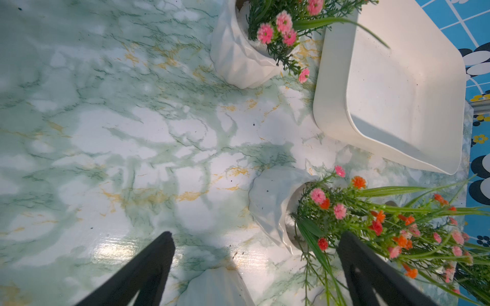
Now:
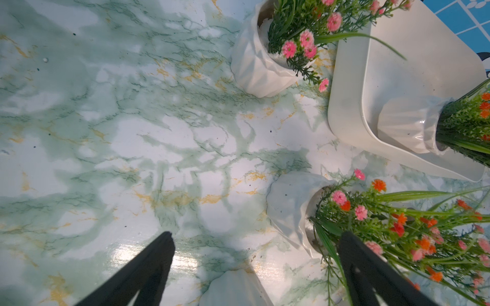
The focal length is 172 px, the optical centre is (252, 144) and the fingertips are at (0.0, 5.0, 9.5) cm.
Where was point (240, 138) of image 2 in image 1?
[220, 131]
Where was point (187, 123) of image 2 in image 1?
[161, 114]
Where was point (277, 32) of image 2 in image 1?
[257, 16]
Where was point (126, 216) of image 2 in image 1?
[91, 217]
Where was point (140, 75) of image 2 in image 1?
[104, 60]
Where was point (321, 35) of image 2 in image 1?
[303, 20]
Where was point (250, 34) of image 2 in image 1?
[228, 18]
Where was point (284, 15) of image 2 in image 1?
out of view
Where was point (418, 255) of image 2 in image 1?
[395, 253]
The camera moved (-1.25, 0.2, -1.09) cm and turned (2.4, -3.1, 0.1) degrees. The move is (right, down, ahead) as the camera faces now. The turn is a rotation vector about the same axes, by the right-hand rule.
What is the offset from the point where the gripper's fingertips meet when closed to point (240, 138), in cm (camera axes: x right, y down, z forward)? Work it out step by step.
In image 1: (220, 131)
Lens distortion: small
Without the rotation = (220, 131) rotated by (-2.4, 3.1, -0.1) degrees = (230, 138)
Disparity in x = 230 - 240 = -10 px
Pixels from centre = 230 - 252 = -22 px
Depth = (focal length * move right - pixels from centre * move ahead) / disparity = (172 * (-1.25) - (-22) * (-1.09)) / (-10) = (-215 - 23.98) / (-10) = -238.98 / (-10) = 23.9 cm
Right of the camera = (x - centre x) * depth / focal length = (240 - 252) * 23.9 / 172 = -1.7 cm
Down from the camera = (y - centre y) * depth / focal length = (138 - 144) * 23.9 / 172 = -0.8 cm
Offset = (right, down, depth) - fingertips = (-1.7, -0.8, 23.9) - (0.0, 5.0, 9.5) = (-1.7, -5.8, 14.4) cm
Between the fingers? no
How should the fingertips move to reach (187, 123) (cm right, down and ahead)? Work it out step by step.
In image 1: (161, 114)
Lens distortion: small
Without the rotation = (161, 114) rotated by (-2.4, 3.1, -0.1) degrees = (173, 122)
Disparity in x = 173 - 187 = -14 px
Pixels from centre = 173 - 252 = -79 px
Depth = (focal length * move right - pixels from centre * move ahead) / disparity = (172 * (-1.25) - (-79) * (-1.09)) / (-14) = (-215 - 86.11) / (-14) = -301.11 / (-14) = 21.5 cm
Right of the camera = (x - centre x) * depth / focal length = (187 - 252) * 21.5 / 172 = -8.1 cm
Down from the camera = (y - centre y) * depth / focal length = (123 - 144) * 21.5 / 172 = -2.6 cm
Offset = (right, down, depth) - fingertips = (-8.1, -2.6, 21.5) - (0.0, 5.0, 9.5) = (-8.1, -7.6, 12.0) cm
Between the fingers? no
